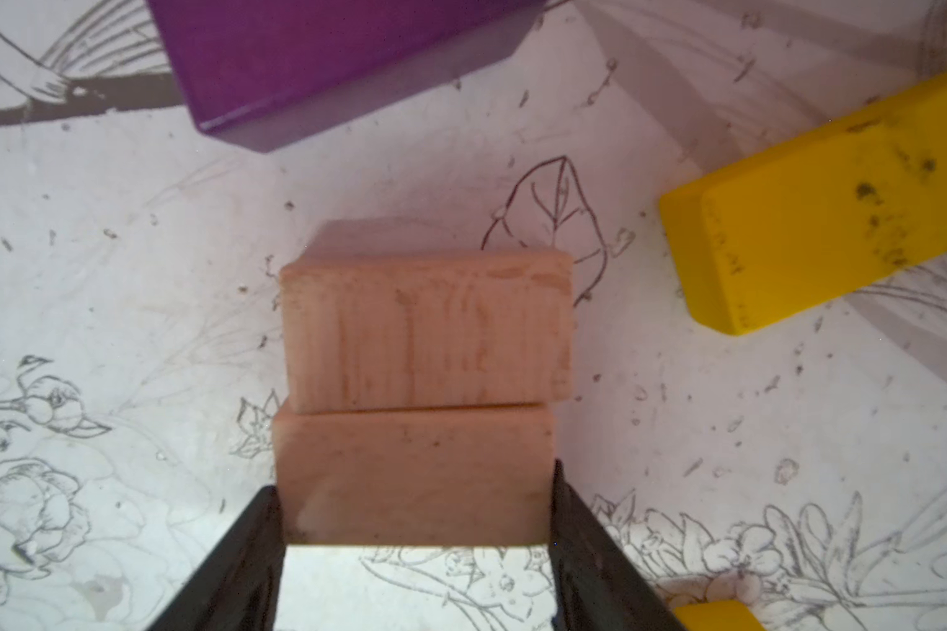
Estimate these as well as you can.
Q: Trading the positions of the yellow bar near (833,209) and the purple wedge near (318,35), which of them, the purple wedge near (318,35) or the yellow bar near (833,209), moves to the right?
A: the purple wedge
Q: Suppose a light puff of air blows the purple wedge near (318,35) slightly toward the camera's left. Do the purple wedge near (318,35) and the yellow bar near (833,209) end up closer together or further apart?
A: further apart
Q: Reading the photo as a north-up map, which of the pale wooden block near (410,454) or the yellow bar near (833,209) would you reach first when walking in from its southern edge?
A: the pale wooden block
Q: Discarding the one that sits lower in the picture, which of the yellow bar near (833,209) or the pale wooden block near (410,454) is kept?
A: the yellow bar
